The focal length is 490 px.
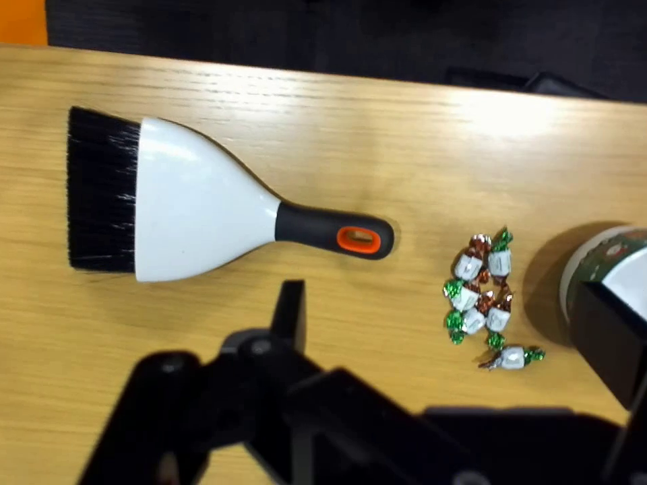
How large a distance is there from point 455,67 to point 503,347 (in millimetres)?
879

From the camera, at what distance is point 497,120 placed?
1.357 feet

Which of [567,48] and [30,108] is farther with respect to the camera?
[567,48]

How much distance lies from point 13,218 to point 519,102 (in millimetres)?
465

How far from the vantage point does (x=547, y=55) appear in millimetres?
1140

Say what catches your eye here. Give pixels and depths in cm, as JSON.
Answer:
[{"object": "black handle", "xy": [316, 228], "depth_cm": 41.5}]

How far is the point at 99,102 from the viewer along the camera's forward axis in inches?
17.30

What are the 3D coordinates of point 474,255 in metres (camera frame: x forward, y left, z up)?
(0.432, -0.134, -0.012)

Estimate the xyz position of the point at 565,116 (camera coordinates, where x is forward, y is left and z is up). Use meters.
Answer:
(0.408, -0.204, 0.106)

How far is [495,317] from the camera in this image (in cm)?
44.0

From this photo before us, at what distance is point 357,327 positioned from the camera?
18.49 inches

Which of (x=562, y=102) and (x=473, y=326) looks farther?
(x=473, y=326)

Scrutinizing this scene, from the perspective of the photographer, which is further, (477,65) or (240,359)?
(477,65)

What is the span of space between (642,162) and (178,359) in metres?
0.437

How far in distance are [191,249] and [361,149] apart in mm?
172

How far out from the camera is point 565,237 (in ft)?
1.416

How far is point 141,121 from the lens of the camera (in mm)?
442

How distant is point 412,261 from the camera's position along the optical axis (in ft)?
1.474
